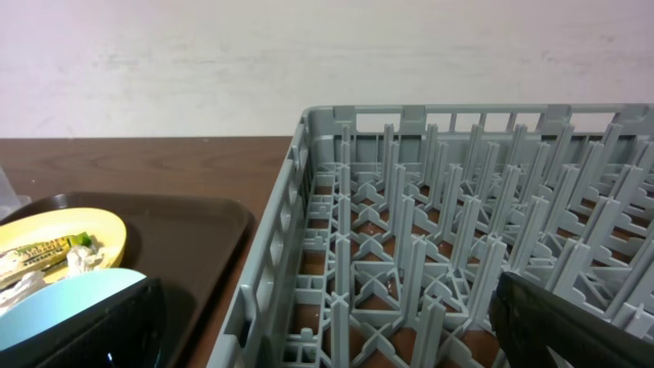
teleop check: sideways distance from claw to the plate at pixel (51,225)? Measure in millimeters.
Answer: Left by 314 mm.
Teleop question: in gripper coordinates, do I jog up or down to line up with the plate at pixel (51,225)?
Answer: Down.
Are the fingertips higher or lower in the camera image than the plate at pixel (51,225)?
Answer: Lower.
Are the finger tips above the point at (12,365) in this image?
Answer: Yes.
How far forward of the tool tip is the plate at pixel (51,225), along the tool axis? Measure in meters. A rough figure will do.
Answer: 0.25 m.
